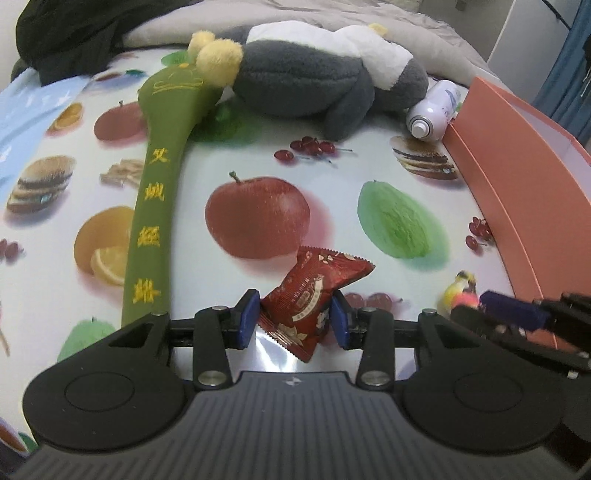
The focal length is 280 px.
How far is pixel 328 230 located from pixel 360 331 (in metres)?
0.127

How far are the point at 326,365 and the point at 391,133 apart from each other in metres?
0.299

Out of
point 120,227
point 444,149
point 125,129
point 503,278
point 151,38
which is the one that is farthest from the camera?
point 151,38

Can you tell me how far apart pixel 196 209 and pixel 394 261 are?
0.165 meters

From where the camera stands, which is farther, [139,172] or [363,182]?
[363,182]

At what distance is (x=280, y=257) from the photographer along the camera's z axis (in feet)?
0.656

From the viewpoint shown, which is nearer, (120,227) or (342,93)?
(120,227)

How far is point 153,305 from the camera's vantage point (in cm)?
13.6

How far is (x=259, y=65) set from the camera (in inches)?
8.30

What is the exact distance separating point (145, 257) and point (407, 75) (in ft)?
1.103

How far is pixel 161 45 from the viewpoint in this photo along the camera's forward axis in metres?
0.420

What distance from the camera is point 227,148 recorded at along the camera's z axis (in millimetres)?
263

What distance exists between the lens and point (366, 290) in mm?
193

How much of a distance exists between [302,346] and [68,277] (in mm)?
178

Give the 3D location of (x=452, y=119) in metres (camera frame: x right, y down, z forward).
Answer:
(0.232, -0.166, 0.336)

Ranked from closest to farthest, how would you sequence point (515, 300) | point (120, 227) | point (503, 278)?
point (515, 300)
point (120, 227)
point (503, 278)

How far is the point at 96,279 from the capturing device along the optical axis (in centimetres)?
15.9

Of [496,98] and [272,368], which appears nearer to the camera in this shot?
[272,368]

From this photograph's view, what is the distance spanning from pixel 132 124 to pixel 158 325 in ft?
0.925

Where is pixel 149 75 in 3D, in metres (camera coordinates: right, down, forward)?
(-0.232, -0.249, 0.344)

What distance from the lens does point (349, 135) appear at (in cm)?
31.2

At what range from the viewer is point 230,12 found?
44.9 cm

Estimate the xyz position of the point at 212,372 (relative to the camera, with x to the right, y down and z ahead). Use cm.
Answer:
(-2.1, 3.6, 6.3)
